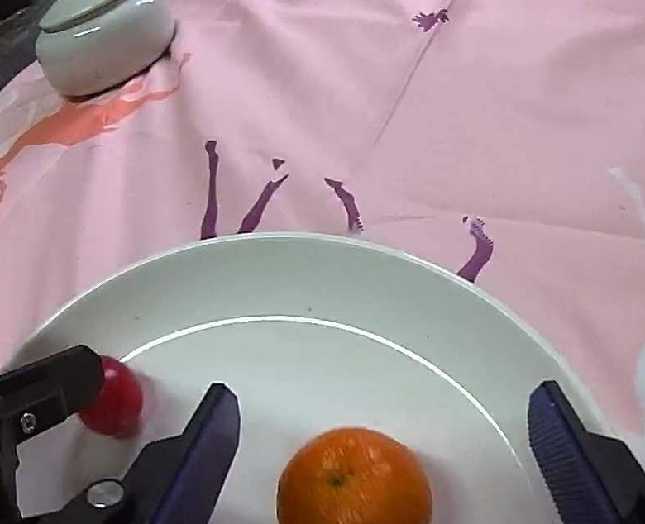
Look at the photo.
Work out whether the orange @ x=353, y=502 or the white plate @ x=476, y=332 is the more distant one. white plate
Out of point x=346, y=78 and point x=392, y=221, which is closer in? point x=392, y=221
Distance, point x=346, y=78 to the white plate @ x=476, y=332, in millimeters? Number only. 232
